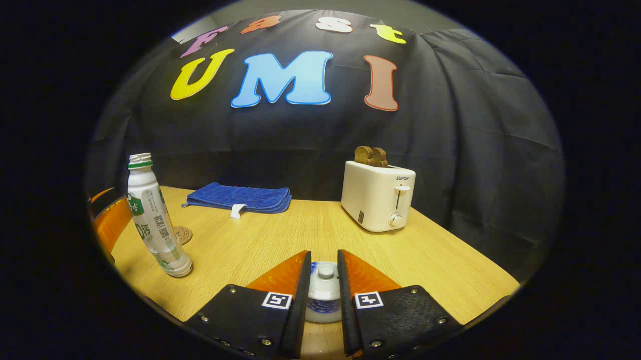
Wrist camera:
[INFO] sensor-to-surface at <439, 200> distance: 48.5cm
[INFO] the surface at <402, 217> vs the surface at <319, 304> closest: the surface at <319, 304>
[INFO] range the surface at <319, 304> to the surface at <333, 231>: 24.7cm
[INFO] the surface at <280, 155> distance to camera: 50.6cm
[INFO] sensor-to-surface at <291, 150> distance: 50.4cm
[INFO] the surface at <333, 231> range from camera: 33.7cm
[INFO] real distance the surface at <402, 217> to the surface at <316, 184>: 31.8cm
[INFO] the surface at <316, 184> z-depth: 55.0cm
